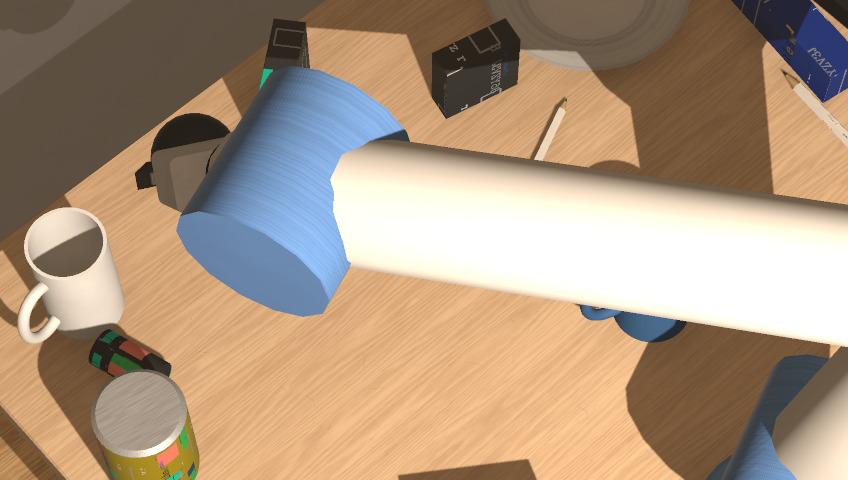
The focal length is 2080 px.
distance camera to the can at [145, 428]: 1.59 m
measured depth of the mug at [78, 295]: 1.68 m
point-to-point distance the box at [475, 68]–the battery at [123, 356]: 0.39 m
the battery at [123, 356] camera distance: 1.71 m
